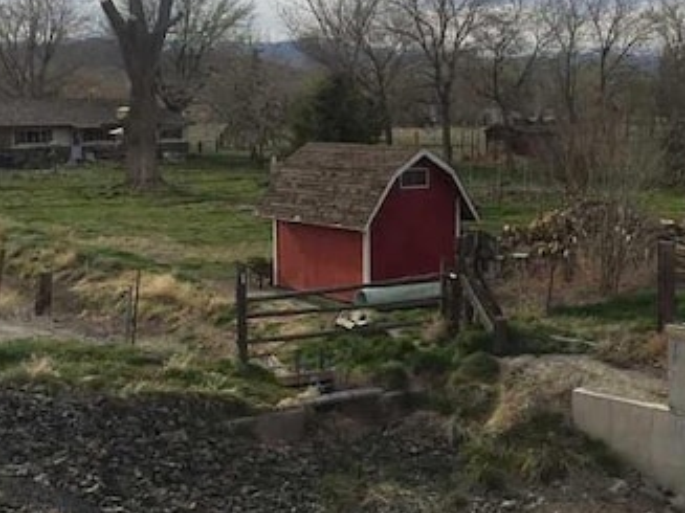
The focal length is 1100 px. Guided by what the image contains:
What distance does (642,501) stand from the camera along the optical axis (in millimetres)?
11555

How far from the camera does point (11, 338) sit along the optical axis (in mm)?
15861

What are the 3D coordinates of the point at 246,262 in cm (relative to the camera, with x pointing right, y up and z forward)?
(-196, -11, 2294)

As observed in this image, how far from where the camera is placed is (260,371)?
47.5ft

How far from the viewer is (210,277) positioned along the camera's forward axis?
21.9 m

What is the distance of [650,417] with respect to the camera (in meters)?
12.0

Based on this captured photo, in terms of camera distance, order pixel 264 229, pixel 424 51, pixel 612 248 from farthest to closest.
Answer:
pixel 424 51 > pixel 264 229 > pixel 612 248

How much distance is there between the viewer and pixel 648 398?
12634mm

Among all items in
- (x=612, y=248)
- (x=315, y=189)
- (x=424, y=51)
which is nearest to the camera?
(x=612, y=248)

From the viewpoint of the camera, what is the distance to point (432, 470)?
40.2 feet

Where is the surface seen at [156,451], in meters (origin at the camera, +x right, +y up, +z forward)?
(-1.93, -2.02, 11.89)

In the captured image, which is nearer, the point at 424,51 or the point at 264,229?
the point at 264,229

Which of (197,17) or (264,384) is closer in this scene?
(264,384)

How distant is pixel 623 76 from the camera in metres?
48.2

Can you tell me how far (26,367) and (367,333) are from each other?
4.77 m

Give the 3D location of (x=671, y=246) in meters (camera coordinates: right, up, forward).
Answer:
(4.62, 0.14, 15.17)

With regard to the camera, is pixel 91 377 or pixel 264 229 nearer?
pixel 91 377

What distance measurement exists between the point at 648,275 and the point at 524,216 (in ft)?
36.1

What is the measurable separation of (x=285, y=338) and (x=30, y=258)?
11.1m

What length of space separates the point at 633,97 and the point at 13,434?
1237 inches

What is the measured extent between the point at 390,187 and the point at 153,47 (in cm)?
2558

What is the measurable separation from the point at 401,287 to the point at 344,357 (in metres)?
3.59

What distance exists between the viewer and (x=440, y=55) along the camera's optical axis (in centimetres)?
4928
